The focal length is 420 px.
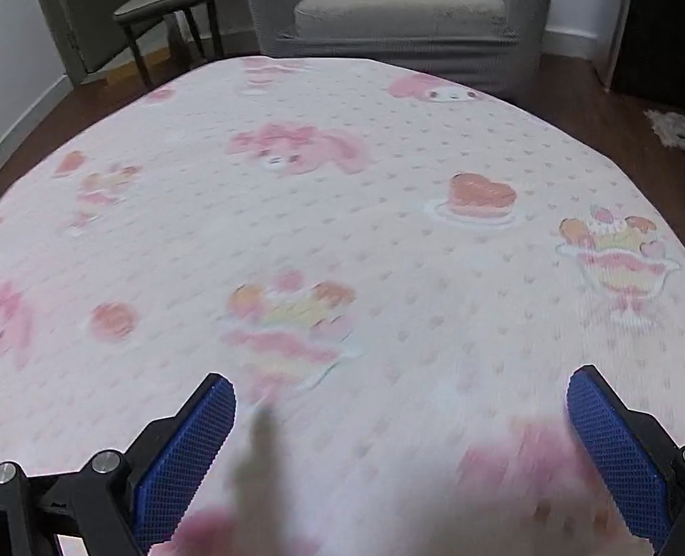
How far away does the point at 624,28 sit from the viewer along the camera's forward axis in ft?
2.822

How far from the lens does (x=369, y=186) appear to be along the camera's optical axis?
18.8 centimetres

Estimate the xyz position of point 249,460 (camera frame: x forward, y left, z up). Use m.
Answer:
(0.124, 0.032, -0.059)

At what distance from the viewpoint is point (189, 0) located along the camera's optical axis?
3.089 ft

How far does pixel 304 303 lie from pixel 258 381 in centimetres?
3.4

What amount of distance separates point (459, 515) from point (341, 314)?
0.080 metres

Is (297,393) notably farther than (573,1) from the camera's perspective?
No

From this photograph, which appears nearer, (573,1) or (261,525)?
(261,525)

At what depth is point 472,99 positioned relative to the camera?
0.221 metres

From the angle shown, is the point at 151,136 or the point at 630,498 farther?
the point at 151,136

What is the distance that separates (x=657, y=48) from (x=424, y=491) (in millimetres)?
1413

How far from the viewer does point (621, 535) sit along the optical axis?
87 millimetres

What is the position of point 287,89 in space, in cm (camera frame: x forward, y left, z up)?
(25.3, 3.9, 12.3)

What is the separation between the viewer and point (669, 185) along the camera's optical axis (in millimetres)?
798

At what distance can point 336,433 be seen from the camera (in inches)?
4.96

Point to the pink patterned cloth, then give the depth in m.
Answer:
[334, 237], 0.173 m

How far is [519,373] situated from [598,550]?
0.066 meters

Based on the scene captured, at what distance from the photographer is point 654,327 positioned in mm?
123
